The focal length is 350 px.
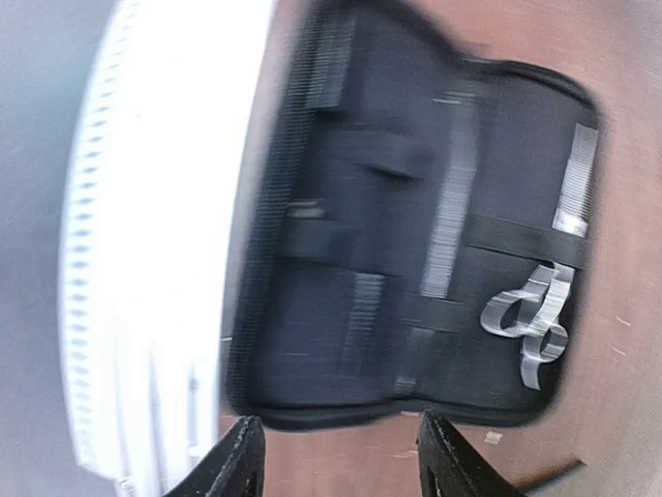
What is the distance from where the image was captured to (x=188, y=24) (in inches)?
7.69

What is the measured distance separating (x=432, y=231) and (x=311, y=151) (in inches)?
3.08

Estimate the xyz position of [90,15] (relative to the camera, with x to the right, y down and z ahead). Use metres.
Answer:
(-0.202, -0.190, 0.195)

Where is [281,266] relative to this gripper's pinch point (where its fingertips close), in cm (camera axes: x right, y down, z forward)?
(-2.3, -4.6, 4.8)

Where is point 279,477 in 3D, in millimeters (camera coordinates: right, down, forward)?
(-38, 155, 198)

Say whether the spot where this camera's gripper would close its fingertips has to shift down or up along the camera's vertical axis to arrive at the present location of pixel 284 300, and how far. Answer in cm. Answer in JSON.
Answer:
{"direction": "up", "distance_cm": 3.2}

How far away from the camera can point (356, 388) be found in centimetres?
16.9

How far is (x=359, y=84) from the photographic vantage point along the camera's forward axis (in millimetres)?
149

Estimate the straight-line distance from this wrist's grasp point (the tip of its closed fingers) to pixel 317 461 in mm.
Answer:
134

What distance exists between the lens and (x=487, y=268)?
0.183 metres

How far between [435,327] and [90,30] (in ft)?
1.088

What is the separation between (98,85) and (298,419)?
0.840 ft

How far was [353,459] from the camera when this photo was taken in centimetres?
19.6

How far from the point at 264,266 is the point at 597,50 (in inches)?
10.97

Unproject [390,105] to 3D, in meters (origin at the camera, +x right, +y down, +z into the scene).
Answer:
(0.026, -0.068, 0.160)

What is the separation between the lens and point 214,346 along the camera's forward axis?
19.8 centimetres

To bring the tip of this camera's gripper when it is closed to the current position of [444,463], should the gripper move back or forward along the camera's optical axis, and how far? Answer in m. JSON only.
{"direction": "back", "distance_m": 0.020}

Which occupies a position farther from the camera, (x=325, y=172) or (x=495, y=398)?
(x=495, y=398)

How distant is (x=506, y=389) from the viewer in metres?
0.182

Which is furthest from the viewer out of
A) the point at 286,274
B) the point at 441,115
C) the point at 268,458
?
the point at 268,458

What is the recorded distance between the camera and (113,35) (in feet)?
0.640

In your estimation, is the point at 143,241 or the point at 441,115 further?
the point at 143,241

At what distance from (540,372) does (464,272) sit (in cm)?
8.3

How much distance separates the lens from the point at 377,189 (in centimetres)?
16.1

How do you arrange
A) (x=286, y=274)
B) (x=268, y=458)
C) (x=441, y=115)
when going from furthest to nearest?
(x=268, y=458) → (x=441, y=115) → (x=286, y=274)

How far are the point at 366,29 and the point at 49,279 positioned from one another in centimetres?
26.9

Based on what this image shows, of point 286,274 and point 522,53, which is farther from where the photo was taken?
point 522,53
